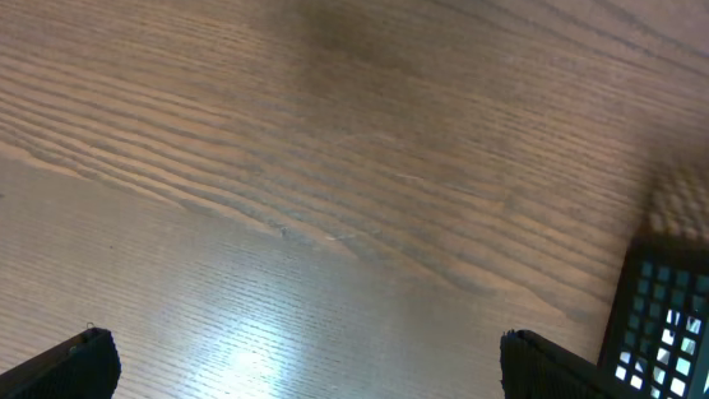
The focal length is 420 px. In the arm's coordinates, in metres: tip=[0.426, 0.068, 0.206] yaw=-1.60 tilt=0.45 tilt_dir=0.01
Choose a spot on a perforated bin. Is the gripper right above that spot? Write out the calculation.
Perforated bin: at (653, 357)
Going straight down, the gripper lands at: (308, 248)
Error right in the image ≈ 0.231 m
Error up in the image ≈ -0.068 m
Image right, in the arm's axes = (cos(yaw), sin(yaw)) = (cos(-1.60), sin(-1.60)) = (-0.029, -1.000)
Image up, in the arm's axes = (-sin(yaw), cos(yaw)) = (1.000, -0.029)
Move = error right * image right + error up * image up = 0.231 * (-0.029, -1.000) + (-0.068) * (1.000, -0.029) = (-0.075, -0.229) m
Goal = tip + move = (0.426, 0.068) + (-0.075, -0.229) = (0.351, -0.161) m
Distance to move = sqrt((-0.075)^2 + (-0.229)^2) = 0.241 m
Lined up (within 0.02 m)? 0.241 >= 0.02, so no
